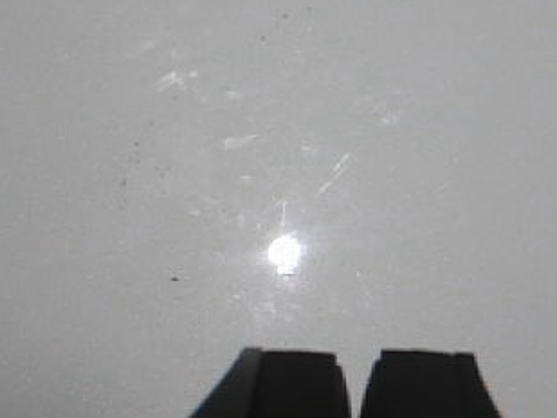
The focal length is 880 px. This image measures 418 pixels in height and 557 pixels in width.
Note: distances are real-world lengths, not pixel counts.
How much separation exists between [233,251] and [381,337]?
6.8 cm

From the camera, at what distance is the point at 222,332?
13.05 inches

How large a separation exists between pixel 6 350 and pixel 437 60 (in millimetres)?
219

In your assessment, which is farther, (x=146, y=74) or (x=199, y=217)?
(x=146, y=74)

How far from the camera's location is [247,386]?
0.339ft

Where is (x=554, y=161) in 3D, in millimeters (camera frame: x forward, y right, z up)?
(365, 116, 20)

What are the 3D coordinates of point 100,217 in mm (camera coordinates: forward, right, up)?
(363, -71, -3)

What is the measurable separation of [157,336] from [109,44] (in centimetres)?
15.2

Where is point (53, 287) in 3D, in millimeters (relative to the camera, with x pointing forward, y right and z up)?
(347, -85, -30)

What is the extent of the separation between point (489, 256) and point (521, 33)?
12.4cm

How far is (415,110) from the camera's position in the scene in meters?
0.384

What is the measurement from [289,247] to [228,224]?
2.7 centimetres

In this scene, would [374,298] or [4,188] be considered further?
[4,188]

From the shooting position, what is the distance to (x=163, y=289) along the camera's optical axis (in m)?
0.343

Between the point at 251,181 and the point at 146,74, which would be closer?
the point at 251,181

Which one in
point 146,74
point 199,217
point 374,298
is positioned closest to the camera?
point 374,298

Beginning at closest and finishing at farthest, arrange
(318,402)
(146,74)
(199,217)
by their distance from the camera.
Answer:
1. (318,402)
2. (199,217)
3. (146,74)

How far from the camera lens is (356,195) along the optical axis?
1.187 ft

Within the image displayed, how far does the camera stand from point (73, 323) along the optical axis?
33.7 centimetres

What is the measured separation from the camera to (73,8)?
431mm

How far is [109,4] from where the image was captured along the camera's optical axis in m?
0.431

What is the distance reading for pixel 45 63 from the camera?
1.350 feet
